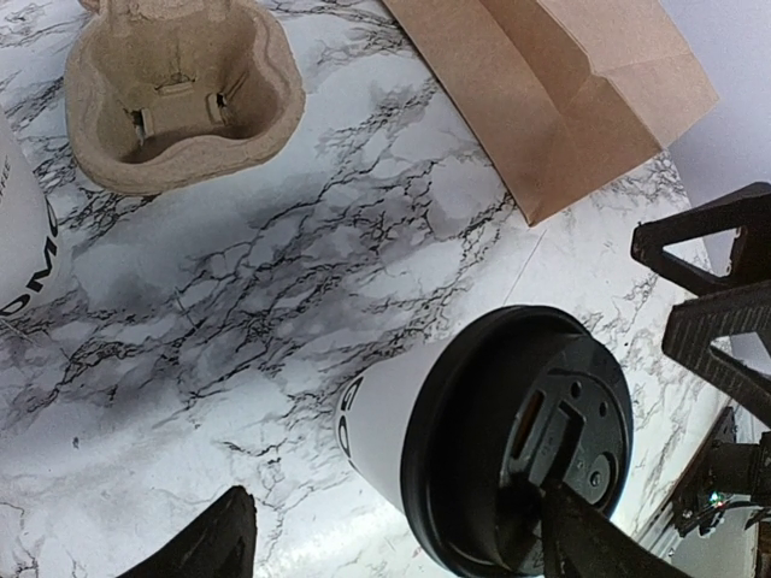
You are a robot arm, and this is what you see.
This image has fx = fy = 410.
1. Is the gripper pointing at the cup seen at x=455, y=426 tightly enough, meaning within 9.9mm?
no
2. Give the along-axis distance from the fingertip plane to the cup seen at x=455, y=426.
approximately 11mm
